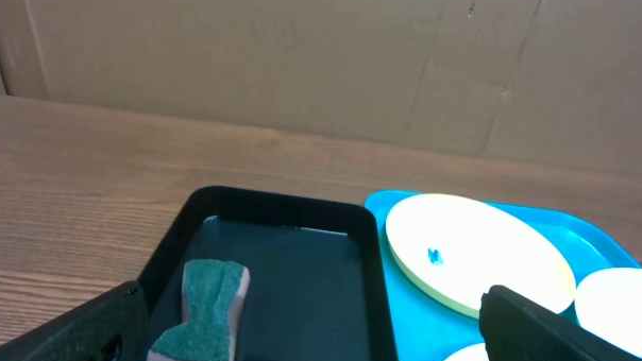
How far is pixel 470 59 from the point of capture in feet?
1.81

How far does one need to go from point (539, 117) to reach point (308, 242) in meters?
0.49

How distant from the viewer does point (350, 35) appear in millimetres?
536

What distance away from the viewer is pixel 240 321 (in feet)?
0.89

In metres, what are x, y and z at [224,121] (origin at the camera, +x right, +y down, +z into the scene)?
(-0.171, -0.105, 0.611)

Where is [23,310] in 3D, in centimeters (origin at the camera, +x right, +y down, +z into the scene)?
(-22.5, 9.9, 25.6)

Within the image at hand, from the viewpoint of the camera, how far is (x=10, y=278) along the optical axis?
27.8 cm

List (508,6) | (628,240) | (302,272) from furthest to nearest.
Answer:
(508,6) → (628,240) → (302,272)

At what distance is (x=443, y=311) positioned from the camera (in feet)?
1.02

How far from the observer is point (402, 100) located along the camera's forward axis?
1.921ft

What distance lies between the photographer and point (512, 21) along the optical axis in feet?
1.72

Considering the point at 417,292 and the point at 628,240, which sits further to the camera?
the point at 628,240

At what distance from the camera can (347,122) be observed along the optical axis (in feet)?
1.99

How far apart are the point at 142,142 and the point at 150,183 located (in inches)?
4.48

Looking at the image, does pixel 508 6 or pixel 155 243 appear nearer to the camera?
pixel 155 243

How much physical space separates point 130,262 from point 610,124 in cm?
75.5

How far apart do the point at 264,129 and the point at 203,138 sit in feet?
0.35

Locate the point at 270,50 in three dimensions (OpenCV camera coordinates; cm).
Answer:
(-8.1, -20.8, 55.0)

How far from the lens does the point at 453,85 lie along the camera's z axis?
0.57 metres

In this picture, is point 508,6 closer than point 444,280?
No

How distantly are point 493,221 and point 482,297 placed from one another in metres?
0.12

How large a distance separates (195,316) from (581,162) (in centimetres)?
70.4

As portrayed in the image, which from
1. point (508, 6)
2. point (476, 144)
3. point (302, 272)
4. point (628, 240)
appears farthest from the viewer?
point (476, 144)
